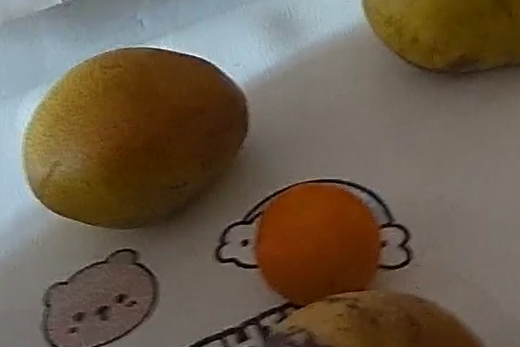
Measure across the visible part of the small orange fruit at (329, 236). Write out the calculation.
Actual size ~ 3.4 cm
Endpoints: (256, 256), (378, 224)
Size in pixels = sqrt((378 - 256)**2 + (256 - 224)**2) = 126 px
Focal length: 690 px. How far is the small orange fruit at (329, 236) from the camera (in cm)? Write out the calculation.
Depth = focal length * actual size / size in pixels = 690 * 3.4 / 126 = 18.6 cm
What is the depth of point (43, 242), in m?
0.217
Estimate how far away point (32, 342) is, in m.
0.191
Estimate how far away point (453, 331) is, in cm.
13.8
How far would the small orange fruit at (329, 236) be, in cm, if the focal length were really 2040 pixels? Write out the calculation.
Depth = focal length * actual size / size in pixels = 2040 * 3.4 / 126 = 55.0 cm
